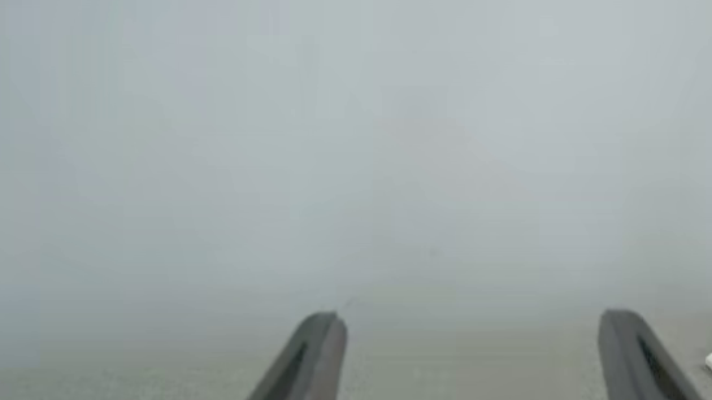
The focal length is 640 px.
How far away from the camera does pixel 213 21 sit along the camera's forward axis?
0.543 metres

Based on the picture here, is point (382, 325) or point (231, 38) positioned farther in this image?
point (382, 325)

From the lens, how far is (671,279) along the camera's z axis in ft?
2.487

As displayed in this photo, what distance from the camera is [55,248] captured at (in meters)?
0.610

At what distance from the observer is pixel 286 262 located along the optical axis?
0.656 m

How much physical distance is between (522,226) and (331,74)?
0.264 meters

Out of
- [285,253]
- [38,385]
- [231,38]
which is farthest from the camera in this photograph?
[285,253]

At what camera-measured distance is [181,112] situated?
0.572m

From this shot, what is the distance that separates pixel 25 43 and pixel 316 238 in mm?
286

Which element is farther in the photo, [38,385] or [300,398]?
[38,385]

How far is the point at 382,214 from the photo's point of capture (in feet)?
2.126

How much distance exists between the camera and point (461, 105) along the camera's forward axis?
1.993ft

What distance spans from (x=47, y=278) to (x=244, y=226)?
179 millimetres

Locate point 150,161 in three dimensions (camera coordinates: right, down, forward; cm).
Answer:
(-17.5, -3.2, 58.8)

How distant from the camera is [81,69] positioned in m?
0.546

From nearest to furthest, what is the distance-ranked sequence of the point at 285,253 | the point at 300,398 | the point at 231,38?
1. the point at 300,398
2. the point at 231,38
3. the point at 285,253

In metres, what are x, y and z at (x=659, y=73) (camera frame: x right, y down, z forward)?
(0.305, -0.130, 0.624)

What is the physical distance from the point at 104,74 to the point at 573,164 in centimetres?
44.2

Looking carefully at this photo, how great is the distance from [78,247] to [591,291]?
548mm

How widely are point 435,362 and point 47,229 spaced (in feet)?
1.231

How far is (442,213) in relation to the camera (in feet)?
2.163

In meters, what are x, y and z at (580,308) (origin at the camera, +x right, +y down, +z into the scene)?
(0.271, 0.132, 0.754)

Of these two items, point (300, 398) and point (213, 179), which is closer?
point (300, 398)
